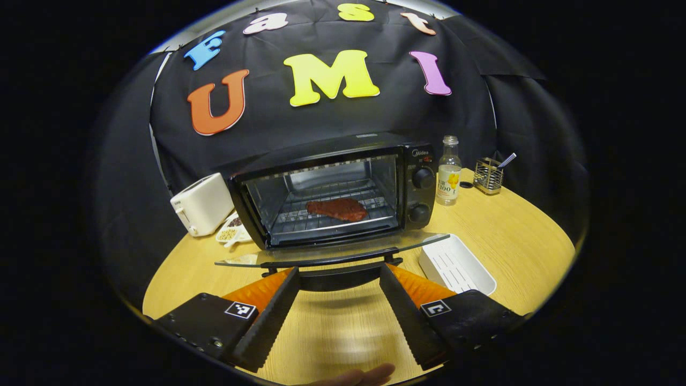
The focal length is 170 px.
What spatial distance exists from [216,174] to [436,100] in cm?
88.7

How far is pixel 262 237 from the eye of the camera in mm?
280

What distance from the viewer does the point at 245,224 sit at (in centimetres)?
26.0

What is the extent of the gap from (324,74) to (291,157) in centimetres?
47.3

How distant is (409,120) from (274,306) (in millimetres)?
689

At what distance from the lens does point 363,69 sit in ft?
1.50

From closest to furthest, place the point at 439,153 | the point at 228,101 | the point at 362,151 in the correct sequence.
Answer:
the point at 362,151 → the point at 228,101 → the point at 439,153

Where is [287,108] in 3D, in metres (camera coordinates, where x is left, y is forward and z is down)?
(0.183, 0.502, -0.344)

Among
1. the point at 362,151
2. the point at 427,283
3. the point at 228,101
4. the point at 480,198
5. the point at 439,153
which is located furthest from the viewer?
the point at 439,153

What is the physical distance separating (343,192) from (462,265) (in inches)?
12.68

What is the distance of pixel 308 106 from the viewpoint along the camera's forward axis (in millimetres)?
509

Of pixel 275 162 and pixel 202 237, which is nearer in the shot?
pixel 275 162

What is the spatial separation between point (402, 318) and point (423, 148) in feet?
0.75

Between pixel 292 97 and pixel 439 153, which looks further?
pixel 439 153

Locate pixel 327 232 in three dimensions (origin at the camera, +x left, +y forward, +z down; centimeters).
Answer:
(2.4, 29.8, 7.5)

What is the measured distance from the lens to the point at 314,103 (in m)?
0.51

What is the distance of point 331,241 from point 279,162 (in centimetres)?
17.3

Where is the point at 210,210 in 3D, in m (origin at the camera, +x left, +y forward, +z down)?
(0.385, 0.402, 0.048)

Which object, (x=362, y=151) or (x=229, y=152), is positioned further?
(x=229, y=152)

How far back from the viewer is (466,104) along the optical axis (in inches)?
20.31

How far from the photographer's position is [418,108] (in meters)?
0.53

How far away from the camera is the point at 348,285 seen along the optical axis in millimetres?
136

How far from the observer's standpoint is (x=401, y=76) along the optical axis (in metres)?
0.47
